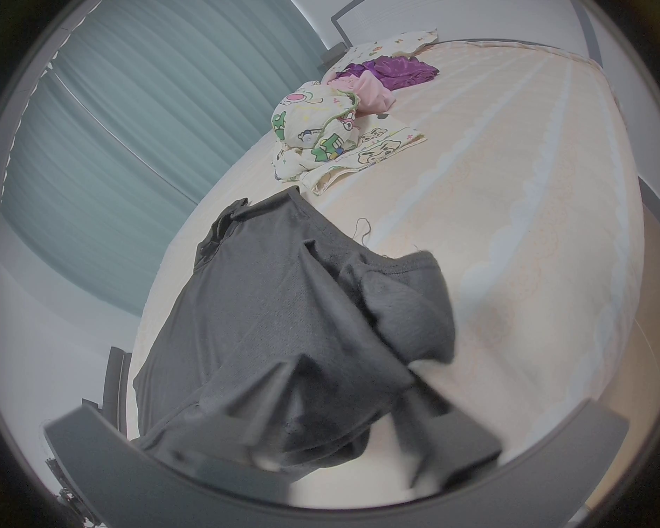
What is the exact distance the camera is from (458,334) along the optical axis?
0.073 metres

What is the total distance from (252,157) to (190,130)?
3.092ft

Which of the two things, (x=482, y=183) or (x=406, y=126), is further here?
(x=406, y=126)

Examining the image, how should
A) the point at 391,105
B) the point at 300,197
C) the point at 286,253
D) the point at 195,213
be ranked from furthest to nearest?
the point at 195,213
the point at 391,105
the point at 300,197
the point at 286,253

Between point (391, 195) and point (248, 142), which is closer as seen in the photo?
point (391, 195)

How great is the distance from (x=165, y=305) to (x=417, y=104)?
68.7 centimetres

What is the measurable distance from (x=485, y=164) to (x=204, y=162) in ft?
5.468

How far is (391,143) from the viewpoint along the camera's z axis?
0.177 m

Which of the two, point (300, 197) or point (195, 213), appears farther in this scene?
point (195, 213)

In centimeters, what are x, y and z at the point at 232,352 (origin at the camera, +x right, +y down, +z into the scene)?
(-9.5, 8.6, 15.3)

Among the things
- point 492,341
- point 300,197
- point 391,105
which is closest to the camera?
point 492,341

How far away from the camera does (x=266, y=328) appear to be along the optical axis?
5.91 inches

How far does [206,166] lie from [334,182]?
1524 mm

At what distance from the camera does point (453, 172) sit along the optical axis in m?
0.119

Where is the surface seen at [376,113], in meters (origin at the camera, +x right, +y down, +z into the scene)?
(0.078, -0.253, 0.245)

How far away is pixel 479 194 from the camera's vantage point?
9.9 centimetres

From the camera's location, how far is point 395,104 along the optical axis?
0.242 m

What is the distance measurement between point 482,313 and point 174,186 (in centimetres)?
179.7

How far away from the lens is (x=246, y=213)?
0.269m

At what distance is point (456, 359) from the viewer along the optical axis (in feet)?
0.223

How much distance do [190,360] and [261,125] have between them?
161.4 centimetres

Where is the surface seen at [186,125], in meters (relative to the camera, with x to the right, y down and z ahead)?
(-1.056, -1.015, 0.905)

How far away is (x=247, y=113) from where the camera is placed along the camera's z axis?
3.503 ft
